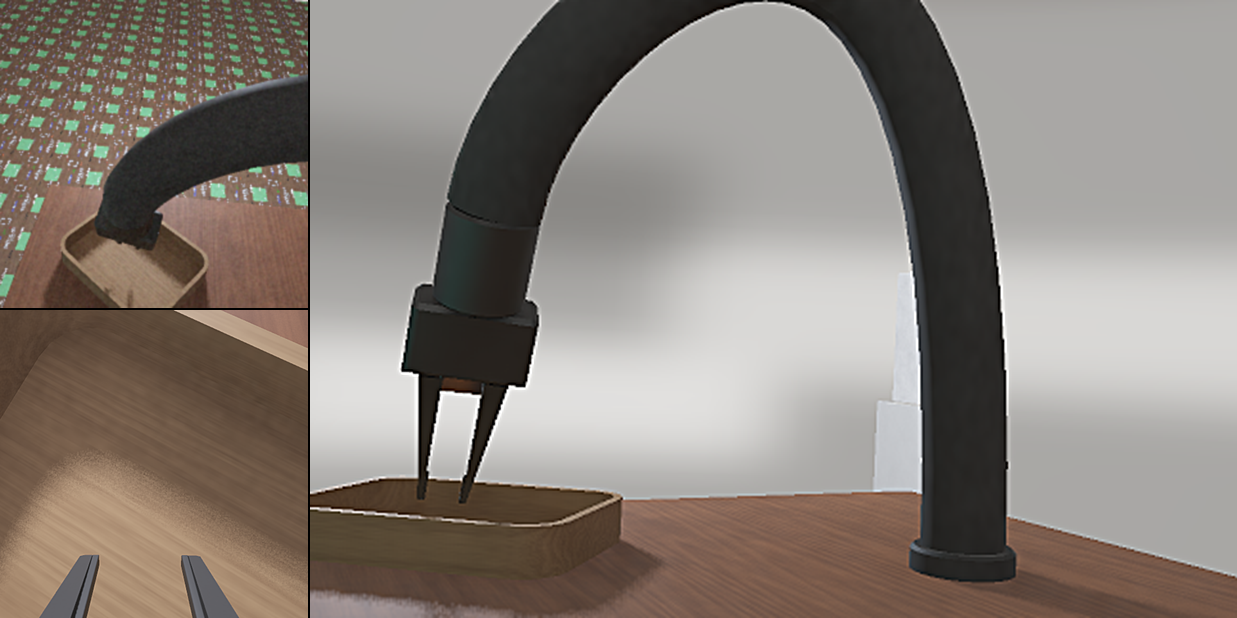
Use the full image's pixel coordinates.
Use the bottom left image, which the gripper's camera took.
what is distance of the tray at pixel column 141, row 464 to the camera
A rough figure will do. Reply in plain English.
Estimated at 5 inches.
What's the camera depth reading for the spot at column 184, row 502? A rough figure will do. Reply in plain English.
Roughly 5 inches.
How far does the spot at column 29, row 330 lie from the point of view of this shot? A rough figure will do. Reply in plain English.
I'd estimate 5 inches.
